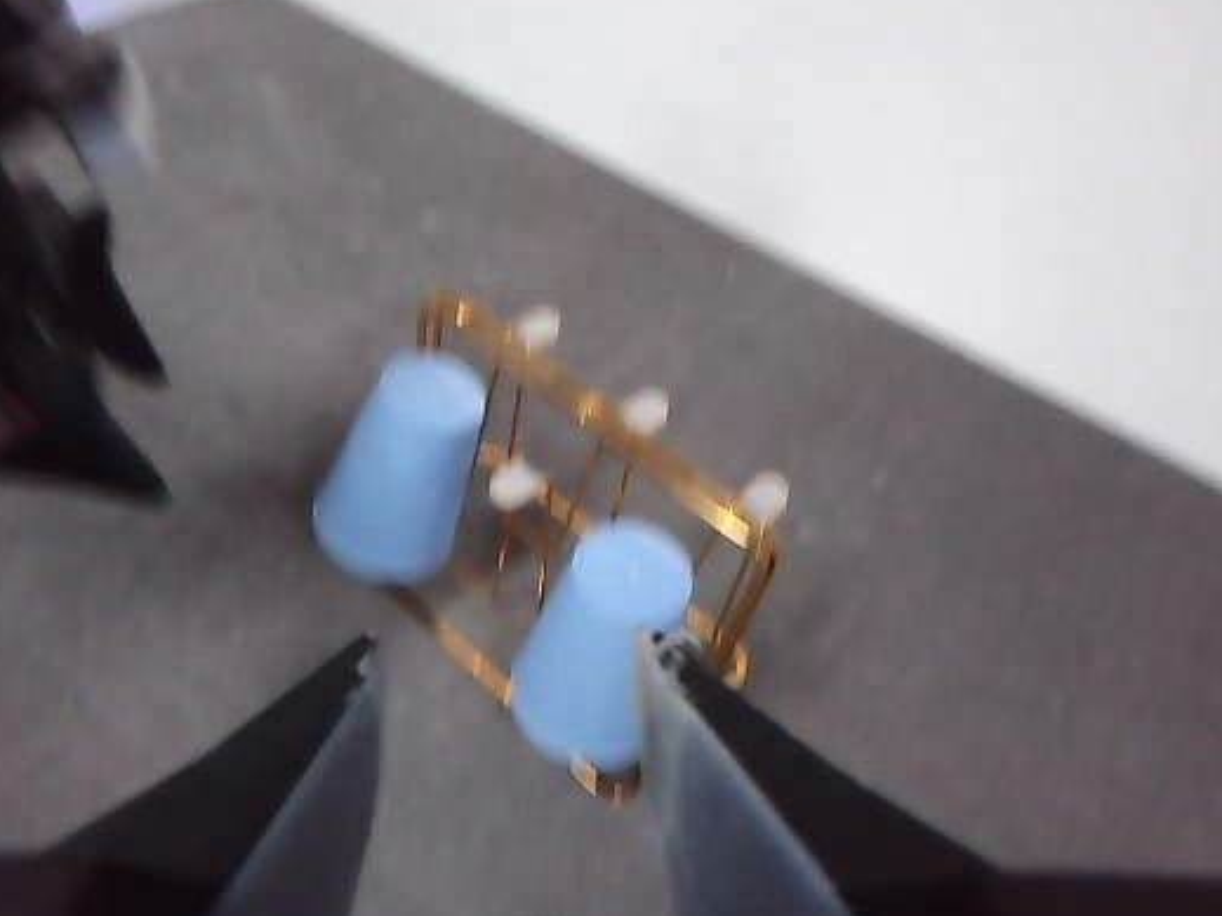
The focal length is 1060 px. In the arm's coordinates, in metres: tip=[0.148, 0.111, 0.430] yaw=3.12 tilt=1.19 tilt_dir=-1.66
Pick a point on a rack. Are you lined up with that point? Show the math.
Rack: pixel (702, 493)
Going straight down, the gripper lands: below the image
Gap right in the image ≈ 0.122 m
Gap up in the image ≈ 0.272 m
Image right, in the arm's axes = (cos(yaw), sin(yaw)) = (cos(3.12), sin(3.12)) = (-1.000, 0.022)
Image up, in the arm's axes = (-sin(yaw), cos(yaw)) = (-0.022, -1.000)
Move = gap right * image right + gap up * image up = 0.122 * (-1.000, 0.022) + 0.272 * (-0.022, -1.000) = (-0.128, -0.269) m
New position = tip + move = (0.148, 0.111) + (-0.128, -0.269) = (0.020, -0.158) m
Distance to move = sqrt((-0.128)^2 + (-0.269)^2) = 0.298 m
Lined up (within 0.02 m)? 0.298 >= 0.02, so no
